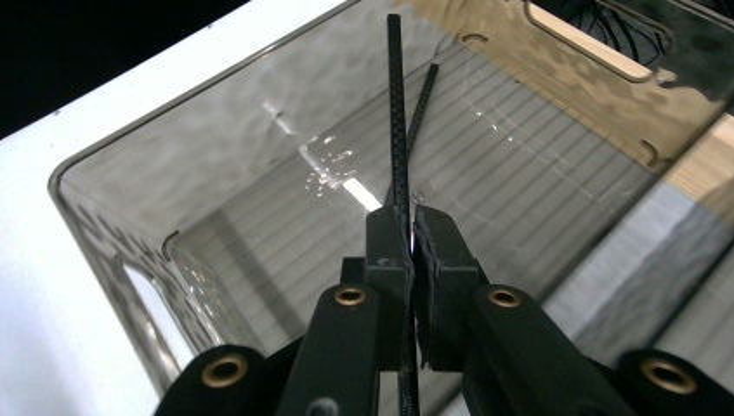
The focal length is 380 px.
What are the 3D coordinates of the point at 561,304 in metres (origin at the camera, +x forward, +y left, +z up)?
(0.186, -0.096, -0.048)

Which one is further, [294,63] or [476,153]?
[476,153]

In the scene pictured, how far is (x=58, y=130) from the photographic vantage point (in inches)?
10.16

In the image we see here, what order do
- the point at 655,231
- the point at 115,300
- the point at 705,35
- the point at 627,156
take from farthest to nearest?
1. the point at 627,156
2. the point at 655,231
3. the point at 705,35
4. the point at 115,300

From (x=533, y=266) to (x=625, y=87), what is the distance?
0.12 metres

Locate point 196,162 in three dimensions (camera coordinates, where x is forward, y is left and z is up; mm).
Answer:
(190, 86, 23)

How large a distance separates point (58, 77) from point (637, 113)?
1.454 feet

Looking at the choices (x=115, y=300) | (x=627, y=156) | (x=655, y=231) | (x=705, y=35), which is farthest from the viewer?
(x=627, y=156)

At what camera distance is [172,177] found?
0.19 m

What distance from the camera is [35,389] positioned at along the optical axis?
0.19 metres

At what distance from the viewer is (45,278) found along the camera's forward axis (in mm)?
211

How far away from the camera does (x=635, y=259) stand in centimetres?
19.3

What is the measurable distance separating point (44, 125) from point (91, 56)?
109 mm

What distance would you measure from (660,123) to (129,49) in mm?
409

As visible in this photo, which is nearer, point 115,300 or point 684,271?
point 115,300

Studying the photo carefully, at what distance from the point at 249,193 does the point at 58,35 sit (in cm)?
27.9

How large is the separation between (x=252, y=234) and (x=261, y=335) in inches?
2.19

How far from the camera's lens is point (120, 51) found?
334 mm

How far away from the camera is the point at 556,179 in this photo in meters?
0.22

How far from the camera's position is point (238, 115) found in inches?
7.40

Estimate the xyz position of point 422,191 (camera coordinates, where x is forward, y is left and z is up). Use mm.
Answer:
(219, -32, 10)

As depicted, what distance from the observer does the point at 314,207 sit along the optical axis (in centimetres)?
21.8

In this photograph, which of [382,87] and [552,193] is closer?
[552,193]
